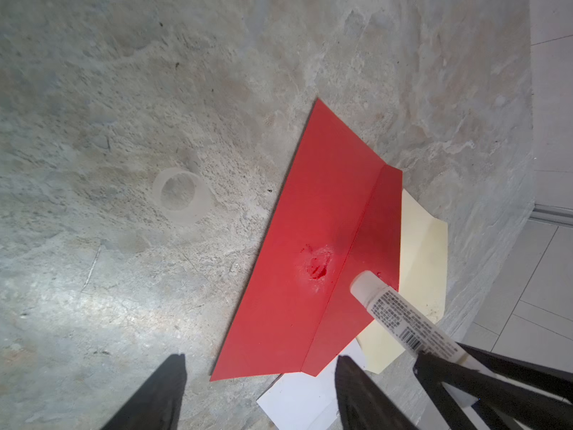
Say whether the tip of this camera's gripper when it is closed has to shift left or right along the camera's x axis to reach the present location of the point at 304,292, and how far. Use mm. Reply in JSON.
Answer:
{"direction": "right", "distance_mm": 26}

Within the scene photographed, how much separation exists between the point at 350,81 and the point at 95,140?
0.594ft

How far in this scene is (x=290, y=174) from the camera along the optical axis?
0.184 m

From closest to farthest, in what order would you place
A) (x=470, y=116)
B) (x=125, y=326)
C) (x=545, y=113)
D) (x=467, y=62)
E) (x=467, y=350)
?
(x=125, y=326) → (x=467, y=350) → (x=467, y=62) → (x=470, y=116) → (x=545, y=113)

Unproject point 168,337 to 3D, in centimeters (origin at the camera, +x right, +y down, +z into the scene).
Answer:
(-8.2, 8.0, 15.5)

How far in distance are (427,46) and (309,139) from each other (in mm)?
162

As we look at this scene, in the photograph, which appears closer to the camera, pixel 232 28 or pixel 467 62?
pixel 232 28

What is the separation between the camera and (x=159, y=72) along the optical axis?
0.121 metres

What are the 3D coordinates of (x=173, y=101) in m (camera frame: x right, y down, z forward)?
(-0.062, -0.057, 0.127)

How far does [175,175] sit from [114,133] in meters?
0.035

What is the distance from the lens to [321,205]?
0.695ft

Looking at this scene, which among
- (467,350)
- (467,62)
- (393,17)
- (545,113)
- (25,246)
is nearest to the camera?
(25,246)

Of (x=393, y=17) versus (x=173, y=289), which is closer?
(x=173, y=289)

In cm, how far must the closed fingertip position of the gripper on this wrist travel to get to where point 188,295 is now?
8.8

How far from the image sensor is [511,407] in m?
0.119

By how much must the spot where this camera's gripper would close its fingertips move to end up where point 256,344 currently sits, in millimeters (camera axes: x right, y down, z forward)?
(-17, 51, 115)

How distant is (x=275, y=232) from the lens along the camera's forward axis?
189mm

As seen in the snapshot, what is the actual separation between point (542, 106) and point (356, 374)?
0.647m

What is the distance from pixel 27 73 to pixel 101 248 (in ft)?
0.256

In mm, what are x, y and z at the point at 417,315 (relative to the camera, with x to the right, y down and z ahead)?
(88, 65, 170)

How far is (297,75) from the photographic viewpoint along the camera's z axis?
0.171 metres

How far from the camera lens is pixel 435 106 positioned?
0.285 m

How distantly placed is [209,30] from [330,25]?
91 millimetres

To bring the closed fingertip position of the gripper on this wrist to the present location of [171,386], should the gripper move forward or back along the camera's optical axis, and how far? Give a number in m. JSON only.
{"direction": "back", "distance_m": 0.023}

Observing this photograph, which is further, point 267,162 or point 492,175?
point 492,175

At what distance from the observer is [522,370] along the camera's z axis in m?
0.147

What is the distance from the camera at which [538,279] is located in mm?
663
